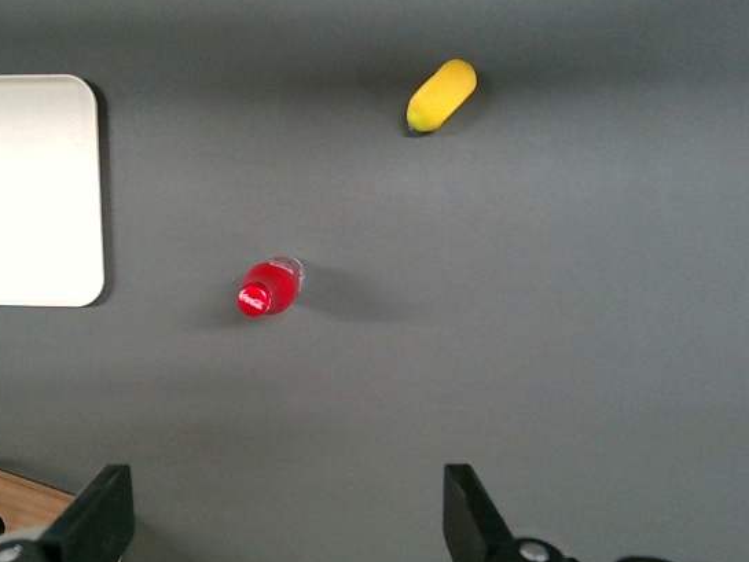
| gripper advance to level with the bottle near column 271, row 285 (cm) | 31.6 |
| end effector lateral offset to the bottle near column 271, row 285 (cm; positive means left) | 3.1 |
| Vertical end effector aim correction toward the bottle near column 271, row 285 (wrist cam) | up |
